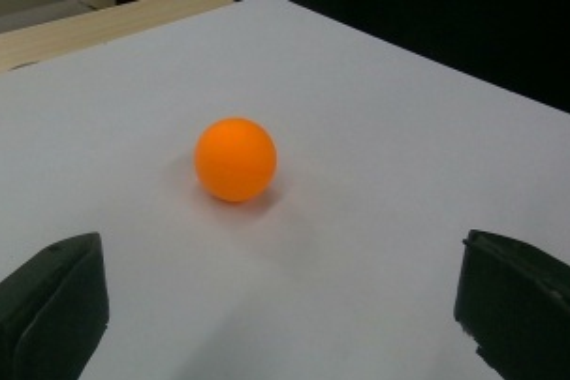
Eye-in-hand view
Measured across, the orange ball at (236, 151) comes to 0.037 m.
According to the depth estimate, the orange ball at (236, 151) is 0.182 m from the camera.
